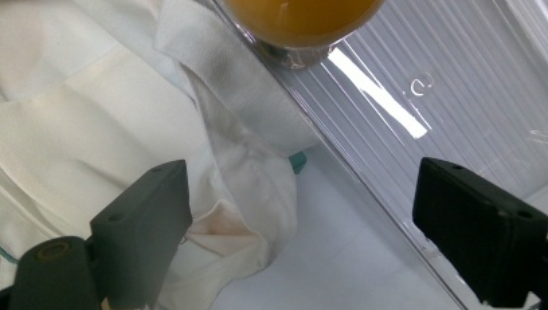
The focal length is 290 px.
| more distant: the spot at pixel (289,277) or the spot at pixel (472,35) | spot at pixel (289,277) |
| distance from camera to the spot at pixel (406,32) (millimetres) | 206 |
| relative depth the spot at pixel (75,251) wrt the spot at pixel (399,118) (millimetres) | -160 |
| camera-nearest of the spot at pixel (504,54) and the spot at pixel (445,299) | spot at pixel (504,54) |
